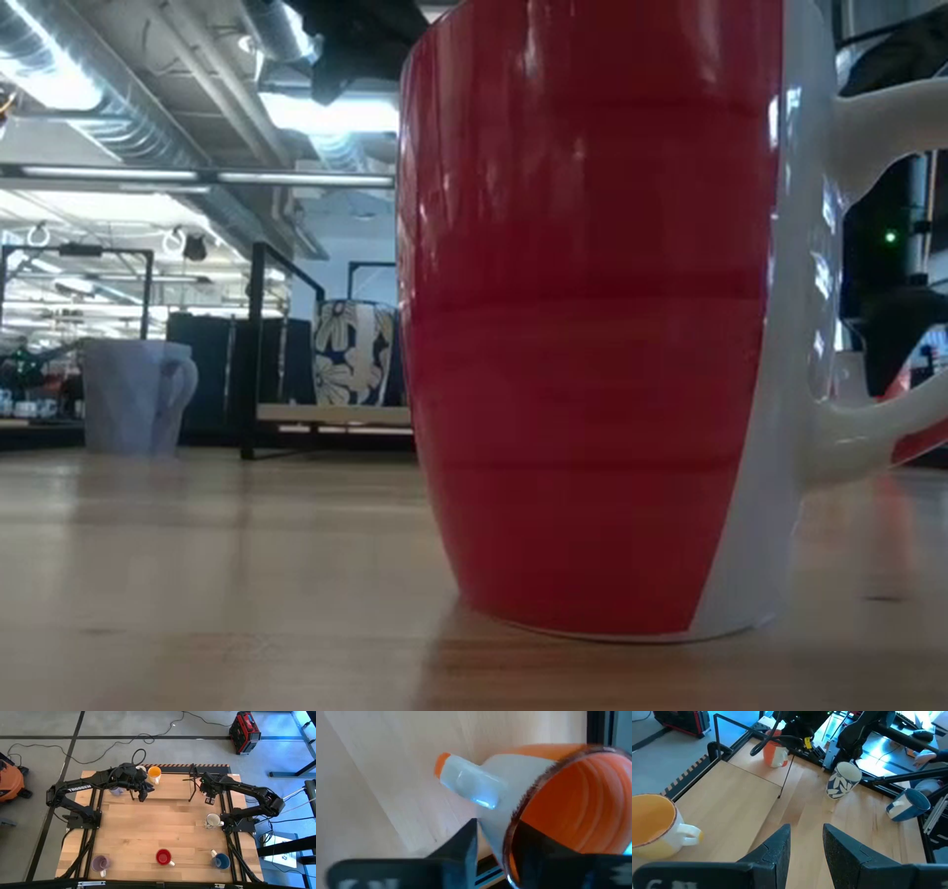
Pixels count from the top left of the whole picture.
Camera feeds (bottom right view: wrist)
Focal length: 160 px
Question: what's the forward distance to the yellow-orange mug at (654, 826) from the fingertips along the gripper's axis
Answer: The yellow-orange mug at (654, 826) is 0.133m ahead.

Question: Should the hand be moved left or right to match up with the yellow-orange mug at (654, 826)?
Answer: It's left for the yellow-orange mug at (654, 826).

